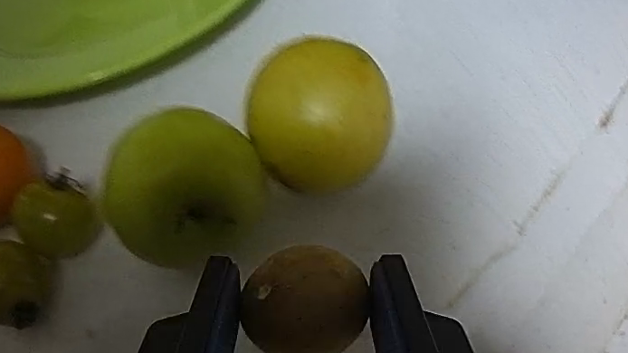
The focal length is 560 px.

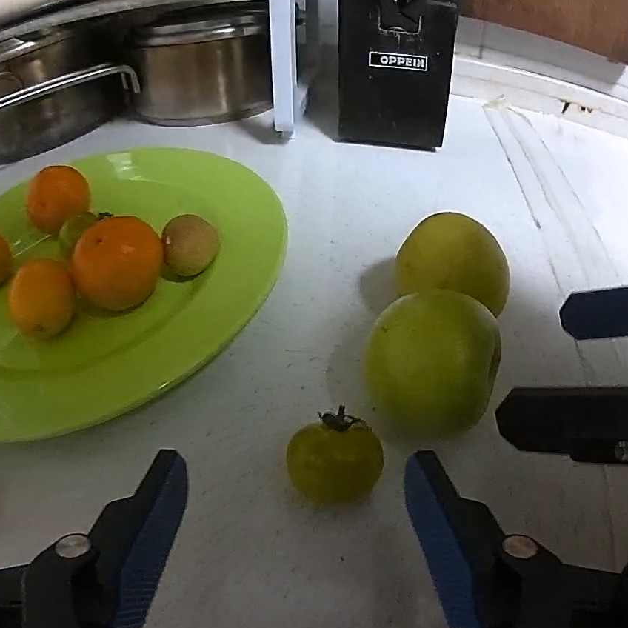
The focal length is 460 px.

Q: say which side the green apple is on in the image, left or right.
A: right
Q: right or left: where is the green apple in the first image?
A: left
